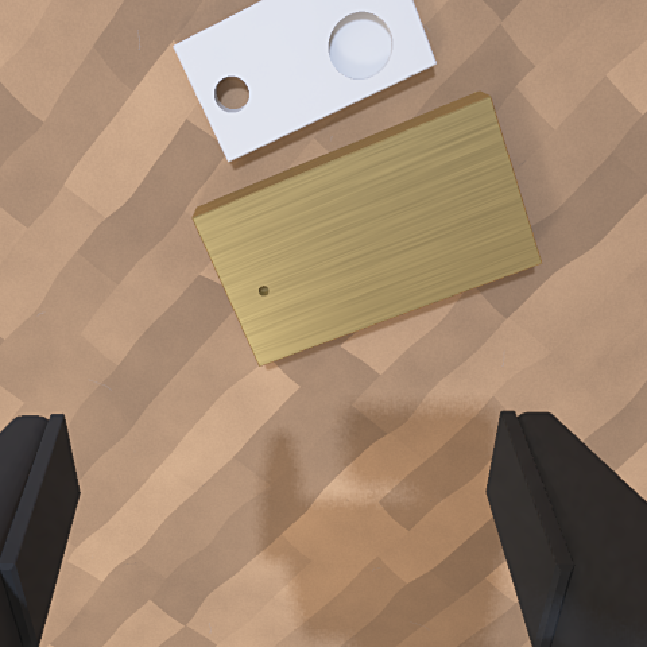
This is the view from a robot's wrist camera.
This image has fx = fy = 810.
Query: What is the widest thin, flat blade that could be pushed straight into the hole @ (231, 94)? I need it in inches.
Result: About 0.5 in.
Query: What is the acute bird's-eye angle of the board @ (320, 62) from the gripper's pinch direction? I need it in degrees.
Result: About 24 degrees.
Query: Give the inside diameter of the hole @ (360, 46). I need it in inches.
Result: About 0.9 in.
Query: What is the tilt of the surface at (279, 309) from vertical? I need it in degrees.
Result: About 90 degrees.
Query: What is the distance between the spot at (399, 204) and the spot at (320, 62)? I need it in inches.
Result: About 2.3 in.
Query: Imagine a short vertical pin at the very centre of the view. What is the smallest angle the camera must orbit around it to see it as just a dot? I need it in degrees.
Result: About 22 degrees.
